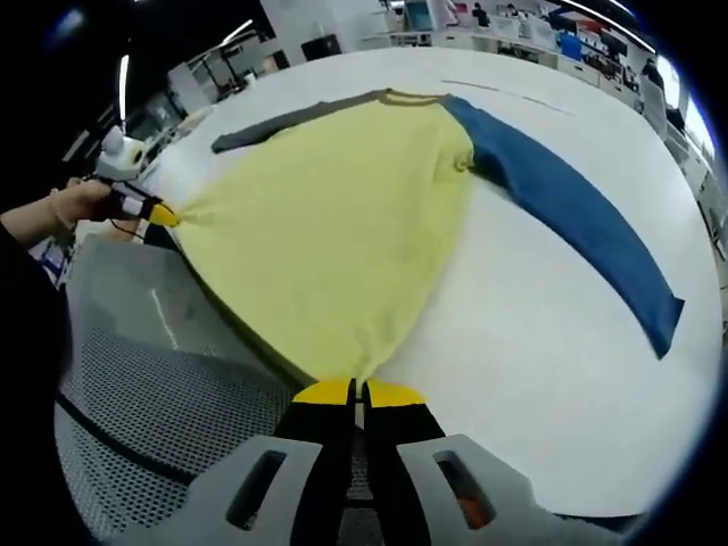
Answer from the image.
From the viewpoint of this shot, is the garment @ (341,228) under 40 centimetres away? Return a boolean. true
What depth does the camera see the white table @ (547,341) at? 11.9 centimetres
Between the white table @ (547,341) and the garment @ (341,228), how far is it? 18.5 centimetres
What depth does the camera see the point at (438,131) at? 24.9 centimetres
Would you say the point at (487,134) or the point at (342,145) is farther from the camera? the point at (342,145)
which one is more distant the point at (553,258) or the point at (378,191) the point at (378,191)
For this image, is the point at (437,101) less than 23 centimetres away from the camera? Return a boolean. false
